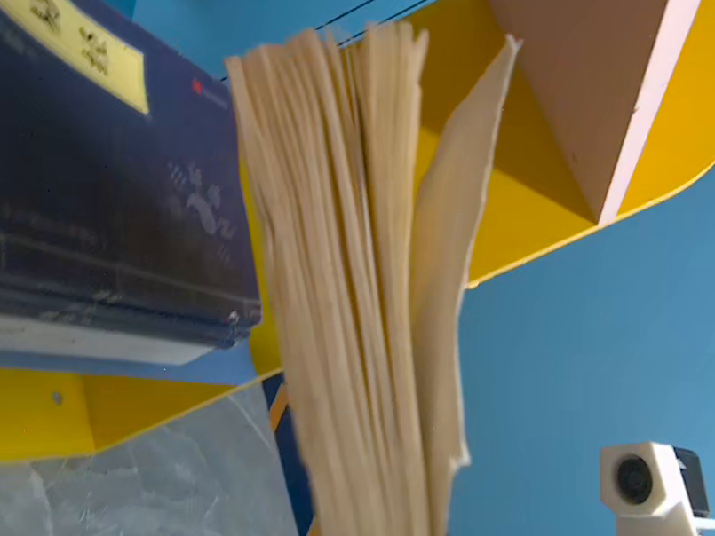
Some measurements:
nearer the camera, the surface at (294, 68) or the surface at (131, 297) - the surface at (294, 68)
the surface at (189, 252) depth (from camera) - 0.275 m
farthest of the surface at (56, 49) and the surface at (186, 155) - the surface at (186, 155)
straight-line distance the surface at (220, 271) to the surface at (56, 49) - 0.117 m
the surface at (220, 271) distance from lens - 0.299 m
